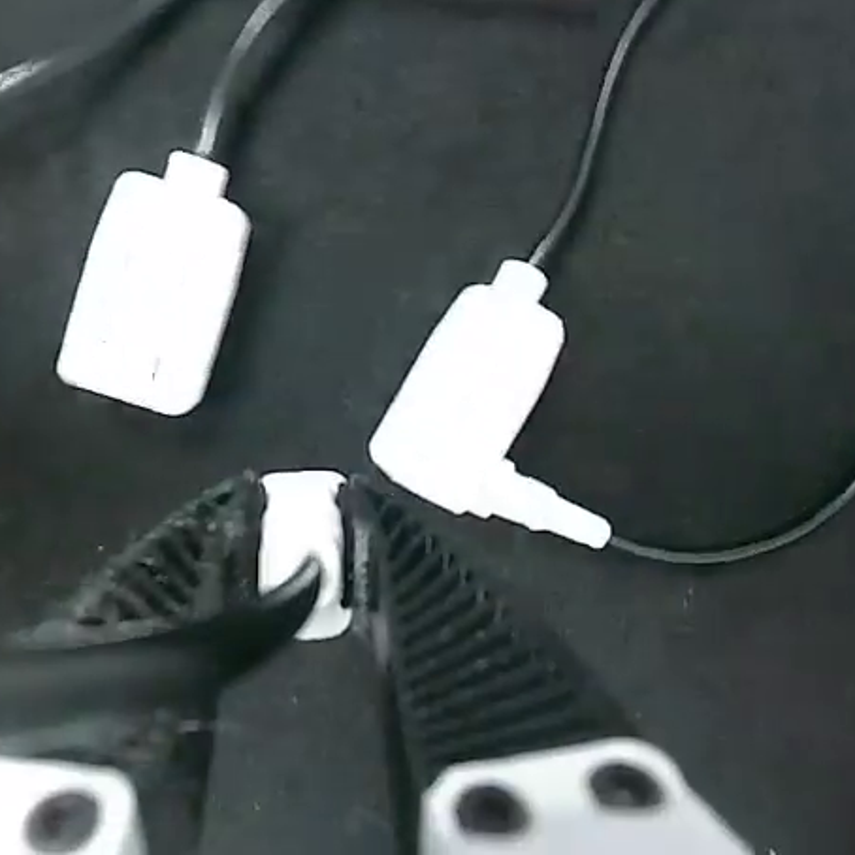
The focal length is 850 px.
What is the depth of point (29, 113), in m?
0.200
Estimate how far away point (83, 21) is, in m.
0.199
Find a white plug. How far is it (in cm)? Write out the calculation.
Position in the image: (157, 290)
Edges: (123, 400), (197, 157)
Apparent size = √((197 - 123)² + (400 - 157)²) = 254 px
True size ≈ 5.6 cm
Distance = focal length × true size / apparent size = 850 × 5.6 / 254 = 18.7 cm
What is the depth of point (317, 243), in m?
0.206
